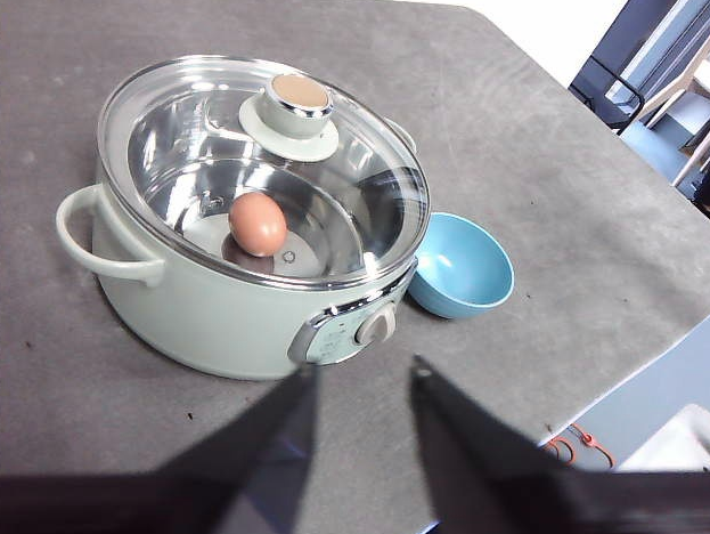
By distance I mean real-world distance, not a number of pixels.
range the point at x=488, y=364 to the point at x=122, y=411: 12.7 in.
deeper of the point at x=228, y=306 and the point at x=405, y=516: The point at x=405, y=516.
deeper of the point at x=488, y=364 and the point at x=244, y=89: The point at x=488, y=364.
line length the point at x=244, y=89 to the point at x=405, y=516: 14.1 in.
farther one between the point at x=149, y=248 and the point at x=396, y=30: The point at x=396, y=30.
